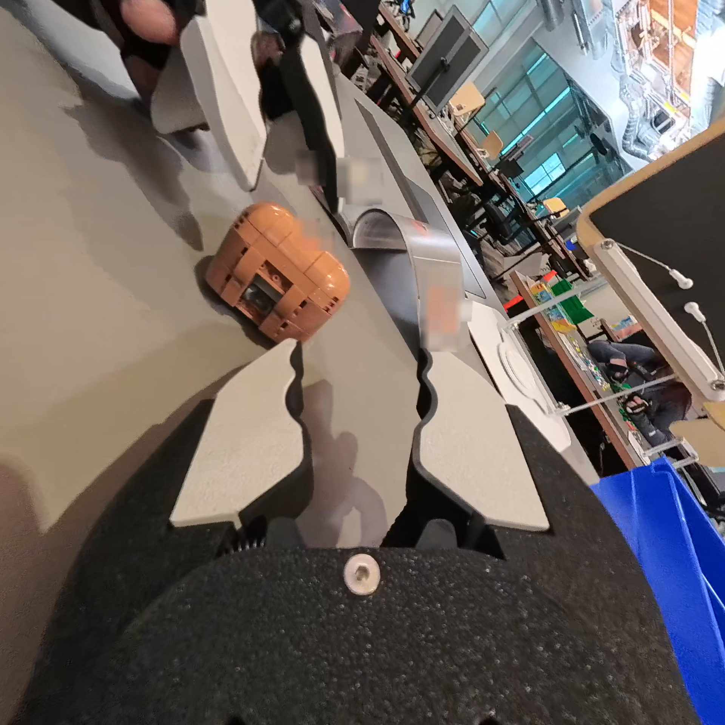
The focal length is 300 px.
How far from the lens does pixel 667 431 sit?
1.633 meters

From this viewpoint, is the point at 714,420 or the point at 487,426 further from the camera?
the point at 714,420

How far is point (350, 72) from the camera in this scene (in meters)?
2.118

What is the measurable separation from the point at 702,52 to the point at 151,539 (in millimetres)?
5315

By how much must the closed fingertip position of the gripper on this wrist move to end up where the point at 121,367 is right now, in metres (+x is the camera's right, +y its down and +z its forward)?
(-0.097, 0.011, -0.021)

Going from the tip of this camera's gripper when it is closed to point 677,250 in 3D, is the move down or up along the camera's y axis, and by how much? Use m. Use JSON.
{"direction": "up", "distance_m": 0.119}

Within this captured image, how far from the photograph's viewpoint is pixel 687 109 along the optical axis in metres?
4.037

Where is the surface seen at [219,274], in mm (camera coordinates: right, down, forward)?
(-70, -43, 149)

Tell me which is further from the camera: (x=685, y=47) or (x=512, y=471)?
(x=685, y=47)

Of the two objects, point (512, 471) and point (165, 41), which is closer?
point (512, 471)

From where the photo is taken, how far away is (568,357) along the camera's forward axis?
138.3 cm

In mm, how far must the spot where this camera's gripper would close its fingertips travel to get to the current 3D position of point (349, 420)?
62

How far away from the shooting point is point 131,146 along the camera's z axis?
17.9 centimetres

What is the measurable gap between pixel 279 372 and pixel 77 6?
0.243 metres

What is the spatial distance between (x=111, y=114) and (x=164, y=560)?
25.0 cm

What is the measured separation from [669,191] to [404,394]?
1.389 feet

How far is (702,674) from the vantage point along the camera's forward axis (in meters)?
0.107

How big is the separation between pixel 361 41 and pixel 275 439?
9.349 feet

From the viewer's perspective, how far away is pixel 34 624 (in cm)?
8.1

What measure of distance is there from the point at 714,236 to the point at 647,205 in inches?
3.00

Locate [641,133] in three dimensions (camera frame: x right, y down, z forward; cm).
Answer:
(446.1, -365.9, 486.0)

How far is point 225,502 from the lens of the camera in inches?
2.52

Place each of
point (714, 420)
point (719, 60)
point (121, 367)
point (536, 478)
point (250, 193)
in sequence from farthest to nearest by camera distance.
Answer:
point (719, 60)
point (714, 420)
point (250, 193)
point (121, 367)
point (536, 478)

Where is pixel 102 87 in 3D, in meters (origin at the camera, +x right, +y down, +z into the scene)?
(-0.159, -0.169, 0.187)

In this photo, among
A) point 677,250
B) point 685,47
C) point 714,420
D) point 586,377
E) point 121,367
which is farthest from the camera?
point 685,47

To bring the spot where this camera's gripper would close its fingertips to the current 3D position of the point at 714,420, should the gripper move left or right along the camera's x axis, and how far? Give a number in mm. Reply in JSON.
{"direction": "right", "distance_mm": 367}

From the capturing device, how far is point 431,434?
0.267ft
